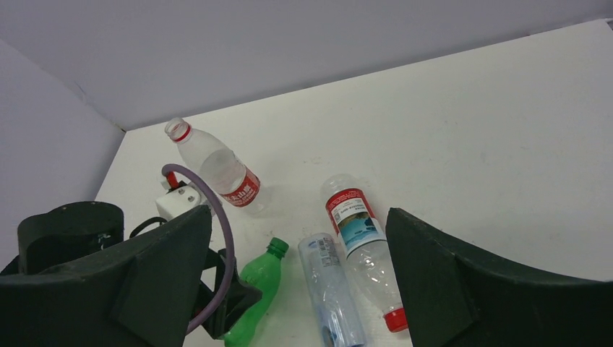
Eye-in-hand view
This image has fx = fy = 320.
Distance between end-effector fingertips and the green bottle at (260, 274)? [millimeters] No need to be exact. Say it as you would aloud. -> three hundred thirty millimetres
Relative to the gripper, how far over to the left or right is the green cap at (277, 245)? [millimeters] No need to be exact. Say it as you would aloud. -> left: thirty-seven millimetres
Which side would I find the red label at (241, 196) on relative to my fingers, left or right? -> left
